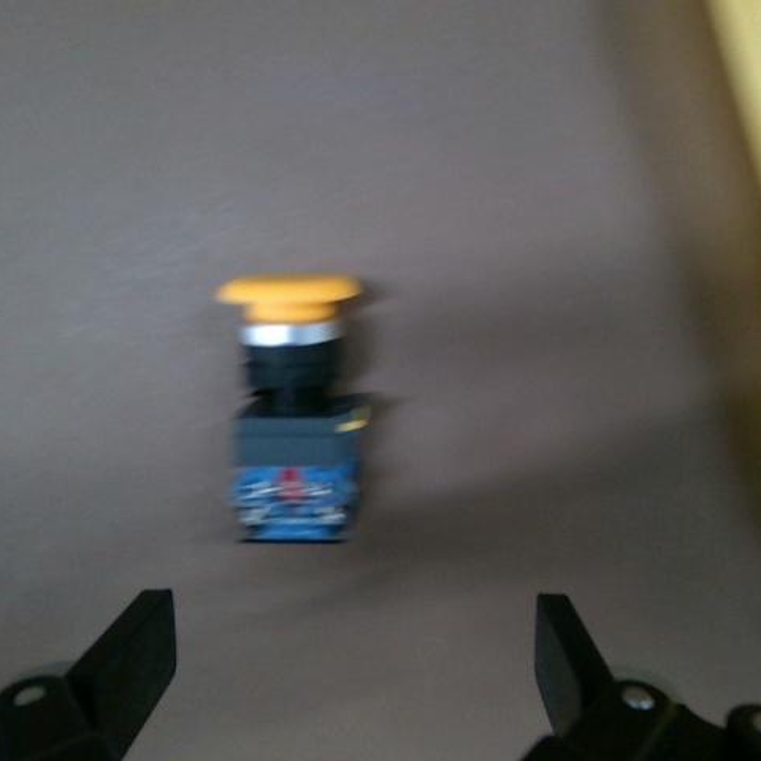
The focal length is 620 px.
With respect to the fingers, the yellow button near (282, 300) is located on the left.
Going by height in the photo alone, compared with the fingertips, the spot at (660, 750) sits lower.
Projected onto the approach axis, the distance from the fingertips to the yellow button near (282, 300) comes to 1.0 in.
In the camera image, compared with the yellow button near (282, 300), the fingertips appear lower.
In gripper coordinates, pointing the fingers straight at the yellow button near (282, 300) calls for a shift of 0.9 in left and 3.2 in up.
